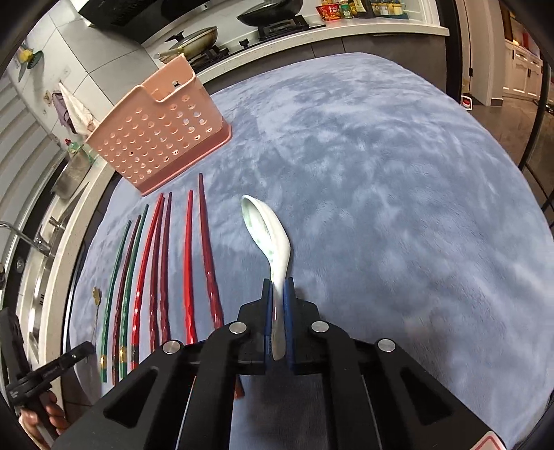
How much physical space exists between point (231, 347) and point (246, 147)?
0.224m

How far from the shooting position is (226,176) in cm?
22.5

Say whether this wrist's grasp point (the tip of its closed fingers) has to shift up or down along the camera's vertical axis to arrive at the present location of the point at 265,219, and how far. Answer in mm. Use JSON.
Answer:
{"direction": "up", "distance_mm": 45}

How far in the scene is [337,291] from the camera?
12.5cm

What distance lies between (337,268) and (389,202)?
0.201 feet

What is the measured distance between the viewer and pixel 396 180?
0.470ft

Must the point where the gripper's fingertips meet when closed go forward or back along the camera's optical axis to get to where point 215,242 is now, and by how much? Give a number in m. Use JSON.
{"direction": "forward", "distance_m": 0.056}

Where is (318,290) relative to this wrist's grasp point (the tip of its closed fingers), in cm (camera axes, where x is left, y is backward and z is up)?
(-2.4, 0.0, 0.0)

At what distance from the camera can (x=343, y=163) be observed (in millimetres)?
171

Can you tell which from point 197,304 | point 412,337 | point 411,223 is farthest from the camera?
point 197,304

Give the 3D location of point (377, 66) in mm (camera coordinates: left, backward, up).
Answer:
(-173, -261, 289)

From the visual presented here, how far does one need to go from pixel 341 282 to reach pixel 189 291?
0.122 metres

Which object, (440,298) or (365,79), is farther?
(365,79)

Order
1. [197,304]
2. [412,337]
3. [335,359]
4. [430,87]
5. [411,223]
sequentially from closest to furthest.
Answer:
[335,359] → [412,337] → [411,223] → [197,304] → [430,87]

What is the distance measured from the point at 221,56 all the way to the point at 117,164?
2.557 ft

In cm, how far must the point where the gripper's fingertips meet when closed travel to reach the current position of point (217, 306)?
5.4

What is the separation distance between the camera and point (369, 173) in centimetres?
15.6

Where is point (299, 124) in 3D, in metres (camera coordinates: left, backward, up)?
(-0.024, -0.224, 0.124)

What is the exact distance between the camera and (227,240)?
0.181 meters

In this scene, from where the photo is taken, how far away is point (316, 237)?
0.149 metres

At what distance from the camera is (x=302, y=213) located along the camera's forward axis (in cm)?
16.4

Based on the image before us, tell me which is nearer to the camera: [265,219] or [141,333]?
[265,219]

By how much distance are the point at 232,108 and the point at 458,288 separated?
409mm

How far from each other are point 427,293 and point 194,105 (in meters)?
0.298

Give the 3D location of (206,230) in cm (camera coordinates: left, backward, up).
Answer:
(6.8, -19.4, 0.2)

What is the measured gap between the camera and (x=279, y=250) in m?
0.136

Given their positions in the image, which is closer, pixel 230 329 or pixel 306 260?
pixel 230 329
